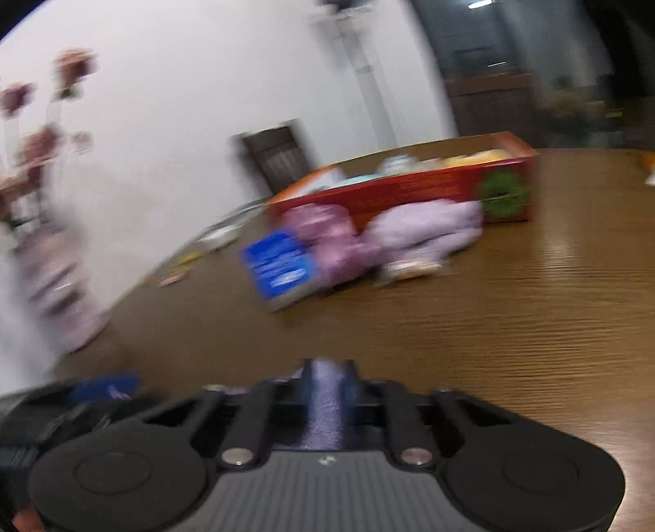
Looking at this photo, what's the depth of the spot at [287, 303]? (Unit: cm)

29.0 cm

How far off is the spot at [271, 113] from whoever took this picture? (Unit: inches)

42.8 in

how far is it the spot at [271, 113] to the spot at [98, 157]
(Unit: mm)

774 mm

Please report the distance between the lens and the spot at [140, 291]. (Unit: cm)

57.5 cm

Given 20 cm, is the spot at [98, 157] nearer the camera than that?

no

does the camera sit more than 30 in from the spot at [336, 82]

yes

